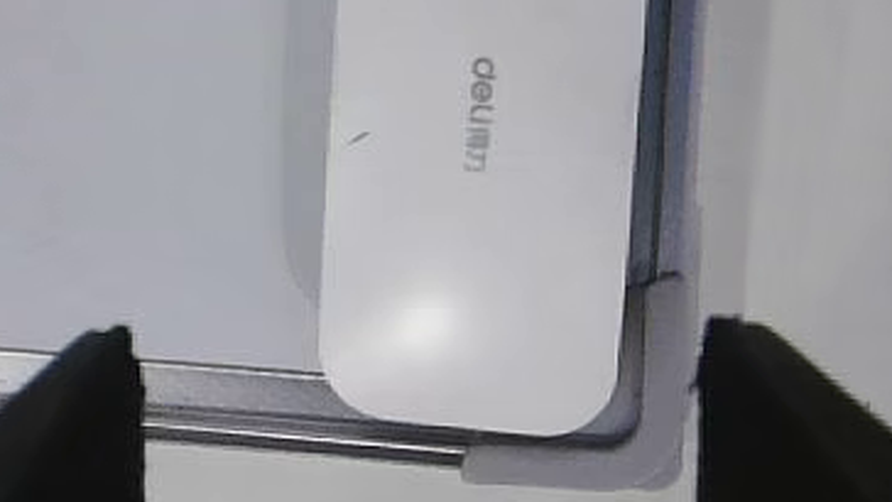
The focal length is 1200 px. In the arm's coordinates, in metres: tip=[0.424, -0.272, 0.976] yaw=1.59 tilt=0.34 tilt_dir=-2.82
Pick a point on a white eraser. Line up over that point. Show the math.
White eraser: at (486, 106)
Where the gripper would land: (465, 209)
Offset right in the picture ≈ 0.004 m
Offset up in the picture ≈ 0.021 m
Picture right, in the arm's axes = (cos(yaw), sin(yaw)) = (cos(1.59), sin(1.59)) = (-0.019, 1.000)
Picture up, in the arm's axes = (-sin(yaw), cos(yaw)) = (-1.000, -0.019)
Move = offset right × picture right + offset up × picture up = 0.004 × (-0.019, 1.000) + 0.021 × (-1.000, -0.019) = (-0.021, 0.004) m
New position = tip + move = (0.424, -0.272) + (-0.021, 0.004) = (0.403, -0.268) m
Distance to move = √((-0.021)² + 0.004²) = 0.021 m
Lined up before moving (within 0.02 m)? 0.021 ≥ 0.02, so no
